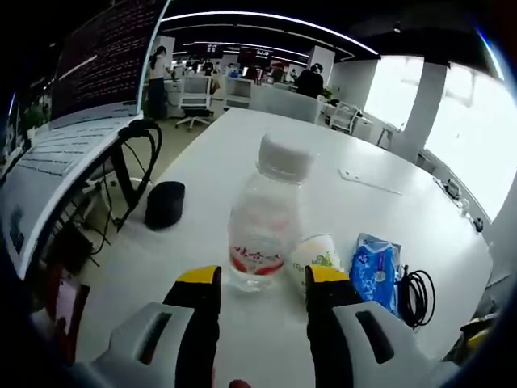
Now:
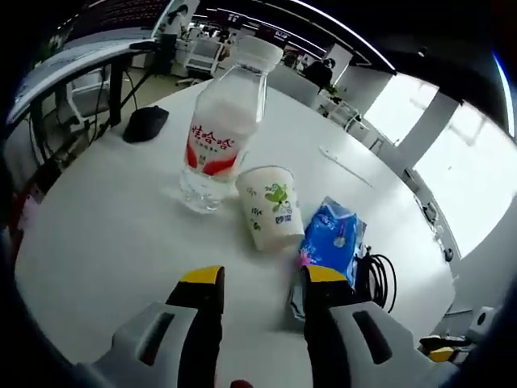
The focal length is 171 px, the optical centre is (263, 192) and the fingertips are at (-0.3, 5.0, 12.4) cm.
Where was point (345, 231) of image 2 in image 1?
[384, 264]
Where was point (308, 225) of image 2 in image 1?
[350, 269]
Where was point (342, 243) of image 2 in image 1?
[382, 277]
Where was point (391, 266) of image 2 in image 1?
[428, 276]
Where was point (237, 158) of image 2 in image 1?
[285, 261]
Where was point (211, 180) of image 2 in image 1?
[262, 277]
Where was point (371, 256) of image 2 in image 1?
[409, 275]
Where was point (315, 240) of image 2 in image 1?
[359, 283]
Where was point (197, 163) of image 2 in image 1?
[247, 269]
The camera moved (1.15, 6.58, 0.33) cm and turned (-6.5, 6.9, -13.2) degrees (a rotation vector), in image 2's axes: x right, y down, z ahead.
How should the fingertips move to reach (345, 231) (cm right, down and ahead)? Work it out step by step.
Match in image 1: (384, 264)
Lens distortion: too large to triangulate
Depth ≈ 21.8 cm
Right of the camera ≈ 11.6 cm
Down from the camera ≈ 5.5 cm
From the fingertips = (right, down, depth) - fingertips = (11.6, 5.5, 21.8) - (-0.3, 5.0, 12.4) = (11.9, 0.5, 9.4) cm
Between the fingers? no
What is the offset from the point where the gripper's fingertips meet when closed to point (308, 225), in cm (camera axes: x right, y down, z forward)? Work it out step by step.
Match in image 1: (350, 269)
Lens distortion: too large to triangulate
Depth ≈ 22.5 cm
Right of the camera ≈ 6.2 cm
Down from the camera ≈ 4.4 cm
From the fingertips = (right, down, depth) - fingertips = (6.2, 4.4, 22.5) - (-0.3, 5.0, 12.4) = (6.5, -0.6, 10.1) cm
Between the fingers? no
